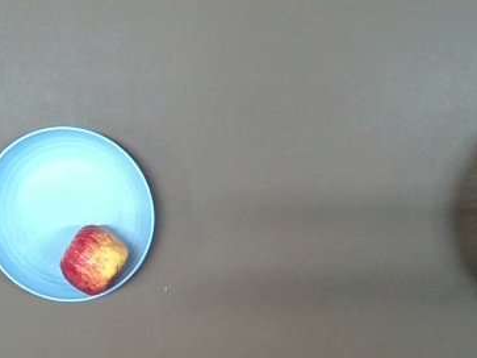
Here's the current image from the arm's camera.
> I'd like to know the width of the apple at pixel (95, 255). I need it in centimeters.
5.9cm
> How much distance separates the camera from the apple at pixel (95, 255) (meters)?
0.535m
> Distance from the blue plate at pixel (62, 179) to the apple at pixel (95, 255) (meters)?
0.111m
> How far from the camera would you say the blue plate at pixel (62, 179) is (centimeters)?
58.5cm
